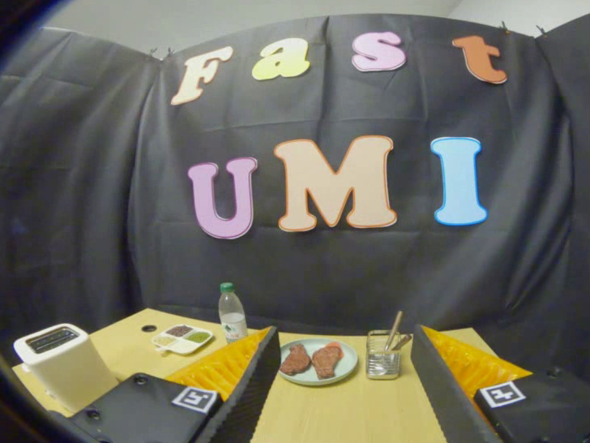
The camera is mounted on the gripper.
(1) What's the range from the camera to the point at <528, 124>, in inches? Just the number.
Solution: 22.3
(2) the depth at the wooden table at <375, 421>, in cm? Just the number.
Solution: 33.1
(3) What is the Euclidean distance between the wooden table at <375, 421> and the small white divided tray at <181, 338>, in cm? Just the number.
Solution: 57.7
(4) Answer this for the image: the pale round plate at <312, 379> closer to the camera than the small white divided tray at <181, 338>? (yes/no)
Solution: Yes
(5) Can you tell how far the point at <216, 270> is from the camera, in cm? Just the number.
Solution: 94.9
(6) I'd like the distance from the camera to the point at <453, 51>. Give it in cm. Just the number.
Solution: 63.7
